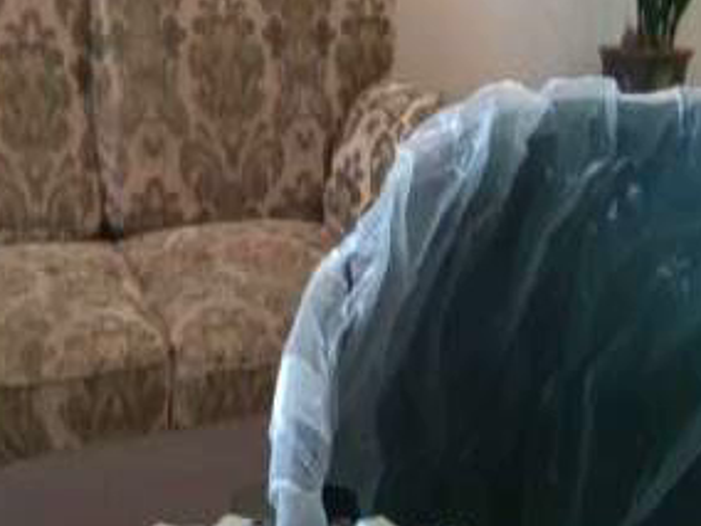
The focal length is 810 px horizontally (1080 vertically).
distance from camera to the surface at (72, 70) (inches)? 67.4
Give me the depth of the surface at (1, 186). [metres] 1.633
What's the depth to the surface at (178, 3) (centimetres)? 178.0
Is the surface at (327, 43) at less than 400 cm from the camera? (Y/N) Y
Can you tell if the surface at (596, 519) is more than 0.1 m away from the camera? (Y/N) Y
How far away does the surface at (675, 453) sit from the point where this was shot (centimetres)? 29.8
